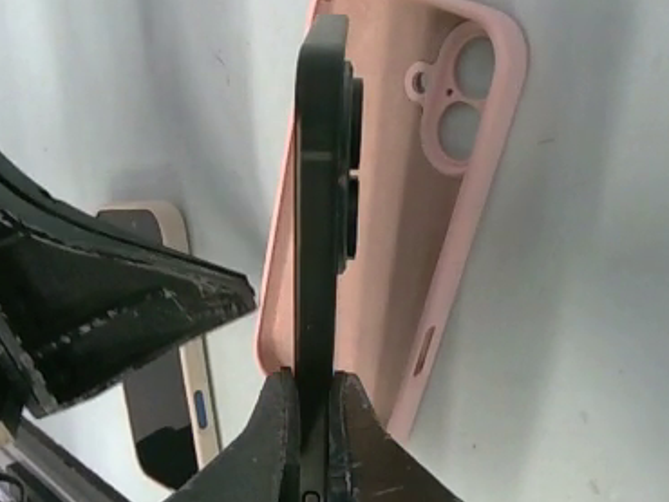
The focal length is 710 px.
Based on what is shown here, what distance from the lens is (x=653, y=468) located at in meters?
0.17

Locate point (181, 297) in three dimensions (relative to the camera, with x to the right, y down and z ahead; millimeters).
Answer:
(-55, 17, 253)

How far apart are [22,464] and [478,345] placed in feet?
1.63

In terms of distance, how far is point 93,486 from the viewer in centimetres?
49.2

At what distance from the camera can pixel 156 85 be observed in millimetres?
316

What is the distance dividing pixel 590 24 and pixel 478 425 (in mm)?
116

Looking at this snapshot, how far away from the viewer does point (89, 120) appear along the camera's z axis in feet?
1.22

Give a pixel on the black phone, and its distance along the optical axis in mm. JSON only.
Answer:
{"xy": [320, 177], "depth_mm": 115}

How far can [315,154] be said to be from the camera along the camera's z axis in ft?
0.37

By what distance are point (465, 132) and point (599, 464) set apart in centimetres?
9.7

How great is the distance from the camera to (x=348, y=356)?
24.7cm

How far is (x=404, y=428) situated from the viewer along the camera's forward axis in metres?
0.24

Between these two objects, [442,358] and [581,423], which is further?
[442,358]

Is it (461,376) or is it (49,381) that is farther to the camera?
(49,381)

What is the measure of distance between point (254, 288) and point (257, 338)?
0.077ft

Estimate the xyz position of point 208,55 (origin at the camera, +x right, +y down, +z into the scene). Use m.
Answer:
(-0.049, -0.076, 0.283)

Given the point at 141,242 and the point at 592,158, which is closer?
the point at 592,158

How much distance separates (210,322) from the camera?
259mm
